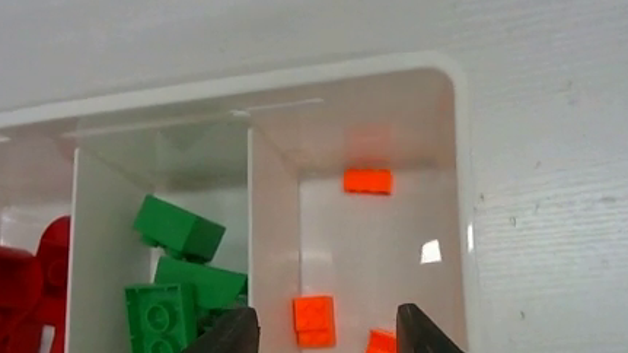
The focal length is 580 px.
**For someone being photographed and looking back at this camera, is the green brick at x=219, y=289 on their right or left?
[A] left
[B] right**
B

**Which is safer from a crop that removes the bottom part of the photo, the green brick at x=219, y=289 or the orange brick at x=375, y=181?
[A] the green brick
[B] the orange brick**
B

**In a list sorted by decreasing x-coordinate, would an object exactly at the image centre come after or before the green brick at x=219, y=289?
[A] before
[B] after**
A

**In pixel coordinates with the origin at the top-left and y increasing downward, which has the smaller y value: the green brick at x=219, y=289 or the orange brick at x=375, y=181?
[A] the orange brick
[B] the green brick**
A

